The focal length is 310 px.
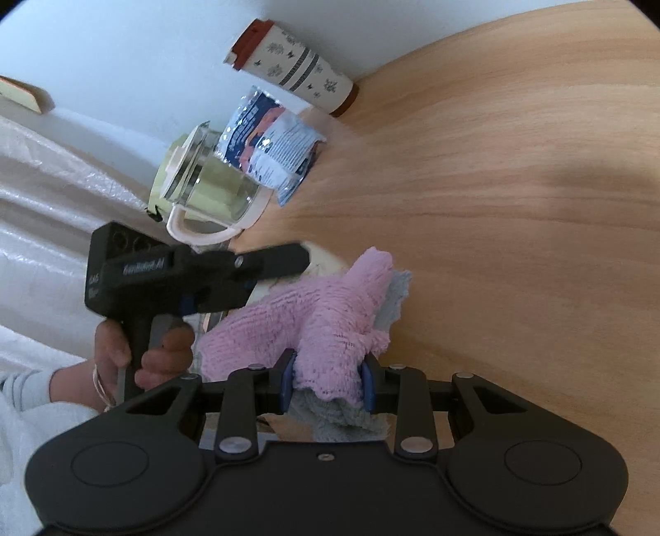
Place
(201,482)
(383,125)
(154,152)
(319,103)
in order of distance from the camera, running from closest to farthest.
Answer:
(201,482)
(383,125)
(319,103)
(154,152)

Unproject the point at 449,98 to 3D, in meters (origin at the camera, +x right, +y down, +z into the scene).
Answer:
(0.104, -0.167, 0.222)

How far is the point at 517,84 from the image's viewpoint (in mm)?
163

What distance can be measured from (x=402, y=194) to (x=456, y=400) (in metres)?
0.192

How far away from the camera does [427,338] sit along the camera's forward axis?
17.8 cm

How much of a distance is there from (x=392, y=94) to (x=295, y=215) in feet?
0.658

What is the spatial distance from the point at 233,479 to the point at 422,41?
425mm

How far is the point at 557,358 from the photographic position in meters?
0.111

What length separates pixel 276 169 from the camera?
41.0 cm

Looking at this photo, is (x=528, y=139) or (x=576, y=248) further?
(x=528, y=139)

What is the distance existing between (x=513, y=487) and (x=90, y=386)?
302 mm

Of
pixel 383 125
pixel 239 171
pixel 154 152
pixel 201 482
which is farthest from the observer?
pixel 154 152

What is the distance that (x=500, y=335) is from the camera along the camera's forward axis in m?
0.139

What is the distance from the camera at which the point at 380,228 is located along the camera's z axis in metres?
0.248

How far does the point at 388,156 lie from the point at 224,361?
9.20 inches

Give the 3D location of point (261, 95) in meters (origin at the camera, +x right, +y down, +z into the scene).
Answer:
(-0.104, -0.275, 0.372)

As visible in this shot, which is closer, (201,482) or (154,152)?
(201,482)

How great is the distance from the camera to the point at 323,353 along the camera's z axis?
11.1 cm

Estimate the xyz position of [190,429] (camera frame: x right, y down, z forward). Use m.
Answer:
(-0.037, 0.037, 0.067)

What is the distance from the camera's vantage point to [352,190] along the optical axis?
0.304 m

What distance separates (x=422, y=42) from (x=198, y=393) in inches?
16.27

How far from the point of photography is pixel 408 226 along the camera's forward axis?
222 mm

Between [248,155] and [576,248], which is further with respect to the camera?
[248,155]
